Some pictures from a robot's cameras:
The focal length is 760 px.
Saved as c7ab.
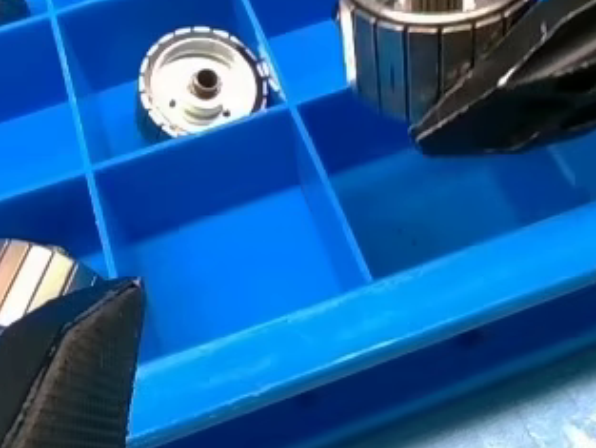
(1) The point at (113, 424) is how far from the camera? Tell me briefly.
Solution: I'd estimate 89 millimeters.
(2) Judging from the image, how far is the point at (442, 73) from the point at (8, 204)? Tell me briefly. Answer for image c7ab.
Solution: Roughly 98 millimeters.
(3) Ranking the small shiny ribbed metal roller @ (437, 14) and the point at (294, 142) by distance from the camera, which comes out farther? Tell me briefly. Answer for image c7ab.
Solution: the point at (294, 142)
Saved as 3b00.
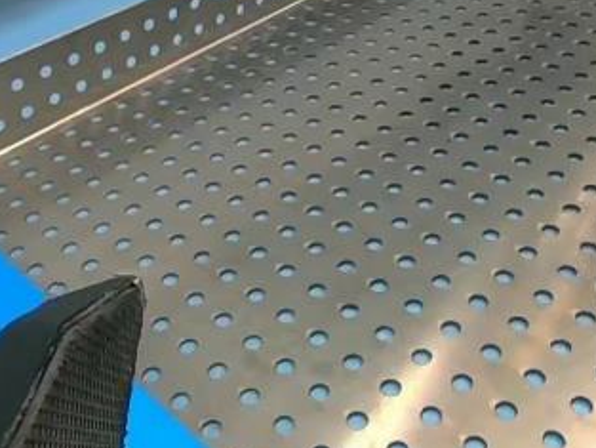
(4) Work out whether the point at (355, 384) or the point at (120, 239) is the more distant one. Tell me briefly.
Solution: Probably the point at (120, 239).
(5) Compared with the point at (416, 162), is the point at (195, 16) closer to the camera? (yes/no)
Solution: No
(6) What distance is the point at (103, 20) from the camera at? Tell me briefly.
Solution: 376 millimeters, roughly.
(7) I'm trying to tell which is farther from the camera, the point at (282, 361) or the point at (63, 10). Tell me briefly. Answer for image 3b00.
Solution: The point at (63, 10), it's more distant.
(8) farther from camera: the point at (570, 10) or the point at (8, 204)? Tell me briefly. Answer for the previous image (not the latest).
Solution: The point at (8, 204) lies farther out.
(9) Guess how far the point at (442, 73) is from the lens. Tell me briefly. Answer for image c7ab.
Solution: Looks like 139 millimeters.
